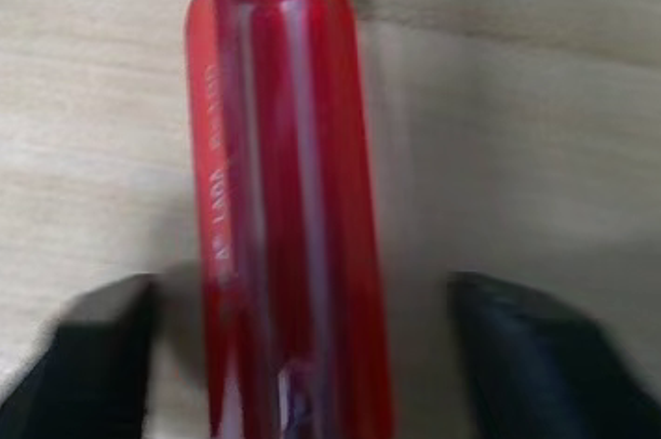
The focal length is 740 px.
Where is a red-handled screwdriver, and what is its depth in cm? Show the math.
Position in the image: (293, 266)
Endpoints: (203, 328), (384, 312)
Apparent span = sqrt((384 - 203)**2 + (328 - 312)**2) = 182 px
Real span ~ 2.4 cm
Depth = focal length * real span / apparent span = 740 * 2.4 / 182 = 9.8 cm
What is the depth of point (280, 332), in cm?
9.2
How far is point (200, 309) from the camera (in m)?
0.109
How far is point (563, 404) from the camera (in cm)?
7.1
